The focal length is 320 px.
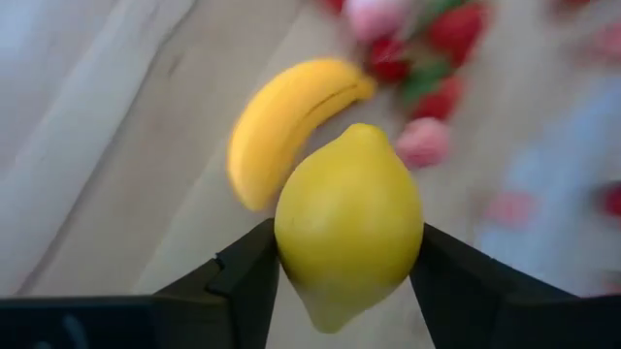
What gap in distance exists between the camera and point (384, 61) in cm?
17.1

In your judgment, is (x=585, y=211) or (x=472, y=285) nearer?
(x=472, y=285)

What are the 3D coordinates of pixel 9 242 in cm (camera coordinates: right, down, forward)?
(-16.1, 3.5, 16.5)

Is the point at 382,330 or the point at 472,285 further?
the point at 382,330

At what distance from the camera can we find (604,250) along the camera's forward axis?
0.666 ft

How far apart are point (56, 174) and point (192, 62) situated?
96 millimetres

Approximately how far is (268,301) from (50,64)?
18.2 cm

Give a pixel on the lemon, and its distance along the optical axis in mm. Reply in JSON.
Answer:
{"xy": [348, 218], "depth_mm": 78}

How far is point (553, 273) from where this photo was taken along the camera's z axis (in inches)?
7.81

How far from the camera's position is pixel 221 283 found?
63 millimetres

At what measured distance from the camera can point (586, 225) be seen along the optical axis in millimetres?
202

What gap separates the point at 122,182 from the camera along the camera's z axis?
0.172 meters

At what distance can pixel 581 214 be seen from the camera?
20.2cm

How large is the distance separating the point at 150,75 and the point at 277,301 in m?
0.147

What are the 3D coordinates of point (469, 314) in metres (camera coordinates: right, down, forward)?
(0.035, 0.030, 0.069)

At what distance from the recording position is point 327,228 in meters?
0.079

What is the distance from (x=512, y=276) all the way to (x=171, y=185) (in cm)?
16.4

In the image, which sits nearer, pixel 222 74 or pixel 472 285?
pixel 472 285
